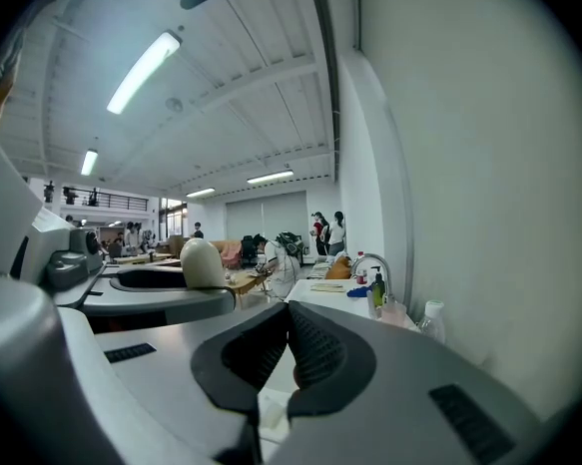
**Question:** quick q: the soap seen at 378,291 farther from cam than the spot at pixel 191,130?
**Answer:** No.

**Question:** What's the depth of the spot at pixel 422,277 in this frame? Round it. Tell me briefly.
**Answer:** The depth of the spot at pixel 422,277 is 0.6m.

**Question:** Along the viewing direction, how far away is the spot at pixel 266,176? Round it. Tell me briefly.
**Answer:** The depth of the spot at pixel 266,176 is 3.6m.

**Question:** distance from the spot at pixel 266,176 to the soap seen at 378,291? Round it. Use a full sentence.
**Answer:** The Euclidean distance from the spot at pixel 266,176 to the soap seen at 378,291 measures 3.6m.

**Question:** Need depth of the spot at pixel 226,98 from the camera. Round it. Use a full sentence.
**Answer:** Measured from the camera, the spot at pixel 226,98 is 1.4m away.

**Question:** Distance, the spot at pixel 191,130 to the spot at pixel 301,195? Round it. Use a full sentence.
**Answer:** The actual distance between the spot at pixel 191,130 and the spot at pixel 301,195 is close to 3.3m.

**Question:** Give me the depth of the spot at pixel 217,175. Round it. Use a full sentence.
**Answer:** The spot at pixel 217,175 appears at a camera distance of 3.7m.

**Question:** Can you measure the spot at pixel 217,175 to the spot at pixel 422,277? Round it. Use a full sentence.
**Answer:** The vector from the spot at pixel 217,175 to the spot at pixel 422,277 has a length of 4.5m.

